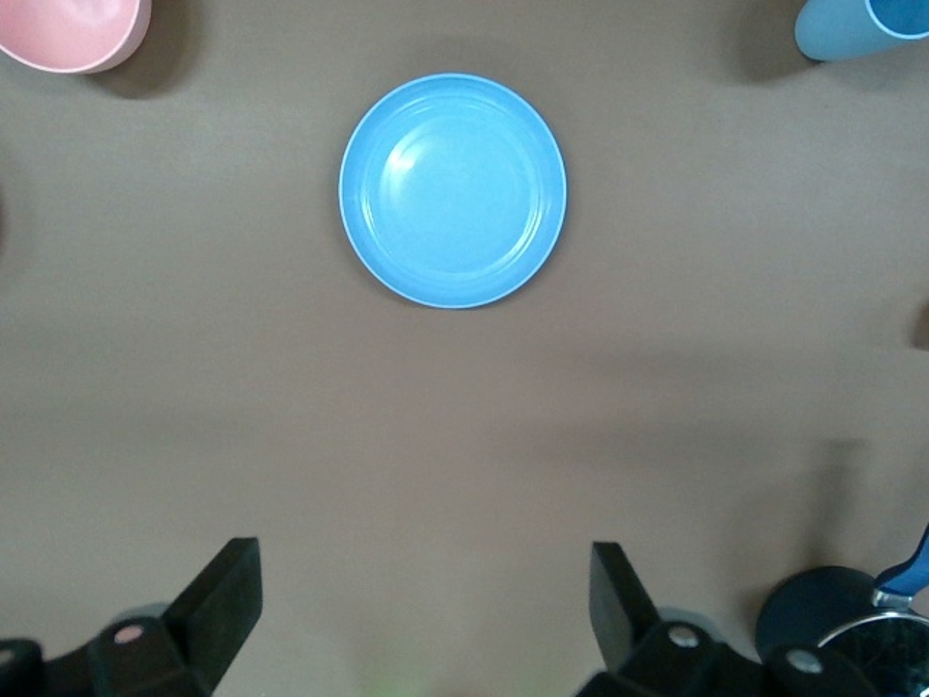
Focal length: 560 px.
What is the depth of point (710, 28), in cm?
48.4
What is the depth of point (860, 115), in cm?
50.1
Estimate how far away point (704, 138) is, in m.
0.503
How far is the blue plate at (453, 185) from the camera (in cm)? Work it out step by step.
Physical size ≈ 19.8 cm
Edges: (452, 74), (452, 307)
Apparent size = 307 - 74 = 233 px
Distance = focal length · physical size / apparent size = 560 · 19.8 / 233 = 47.6 cm
